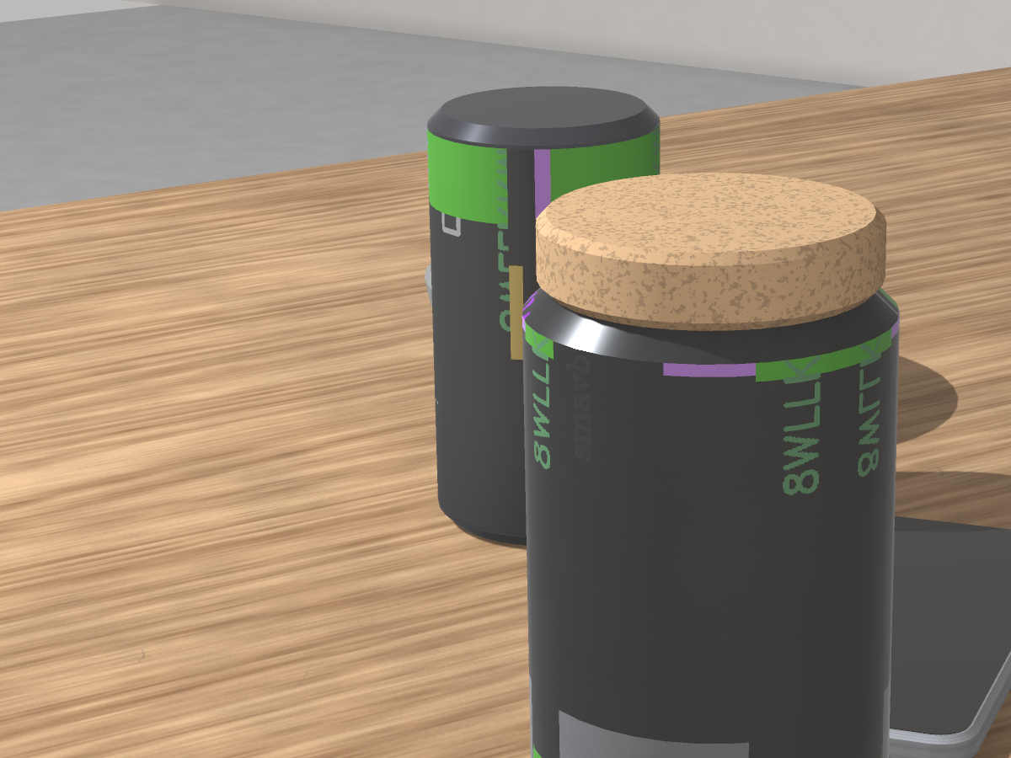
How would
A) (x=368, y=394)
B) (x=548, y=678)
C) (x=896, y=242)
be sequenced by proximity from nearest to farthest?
(x=548, y=678) → (x=368, y=394) → (x=896, y=242)

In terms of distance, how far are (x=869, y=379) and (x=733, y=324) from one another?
0.032m

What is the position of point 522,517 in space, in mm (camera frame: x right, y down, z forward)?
(5, 39, 762)

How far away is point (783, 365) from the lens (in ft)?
1.625

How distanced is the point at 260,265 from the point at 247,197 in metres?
0.117

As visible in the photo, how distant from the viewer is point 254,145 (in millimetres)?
4092

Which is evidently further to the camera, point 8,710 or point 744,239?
point 8,710

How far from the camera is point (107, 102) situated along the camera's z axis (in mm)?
4428

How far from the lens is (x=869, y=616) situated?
524 mm

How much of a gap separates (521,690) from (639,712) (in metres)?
0.157

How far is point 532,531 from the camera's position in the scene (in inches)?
20.97

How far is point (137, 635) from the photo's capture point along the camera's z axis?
28.03 inches

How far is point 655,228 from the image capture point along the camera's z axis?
0.510m

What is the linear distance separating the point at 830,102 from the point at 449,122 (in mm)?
634

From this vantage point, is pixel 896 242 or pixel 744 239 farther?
pixel 896 242

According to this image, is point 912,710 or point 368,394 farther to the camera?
point 368,394

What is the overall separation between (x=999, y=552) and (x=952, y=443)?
11.7 centimetres

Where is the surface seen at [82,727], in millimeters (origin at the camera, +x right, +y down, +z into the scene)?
(-104, 85, 658)

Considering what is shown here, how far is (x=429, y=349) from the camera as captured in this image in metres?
0.955

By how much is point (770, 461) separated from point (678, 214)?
0.054 m

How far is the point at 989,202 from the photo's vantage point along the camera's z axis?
1.145 meters

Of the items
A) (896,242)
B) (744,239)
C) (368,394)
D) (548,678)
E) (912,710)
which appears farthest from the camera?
(896,242)

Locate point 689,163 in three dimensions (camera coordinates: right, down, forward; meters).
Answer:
(0.084, -0.098, 1.226)
